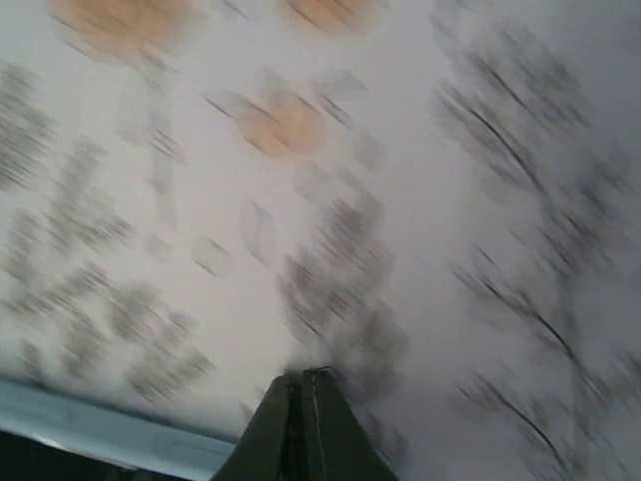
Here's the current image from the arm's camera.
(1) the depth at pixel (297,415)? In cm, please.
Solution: 8.2 cm.
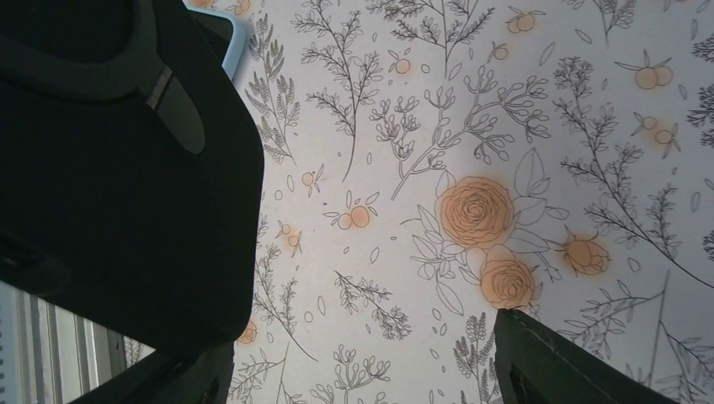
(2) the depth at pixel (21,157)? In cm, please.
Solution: 4.4 cm.
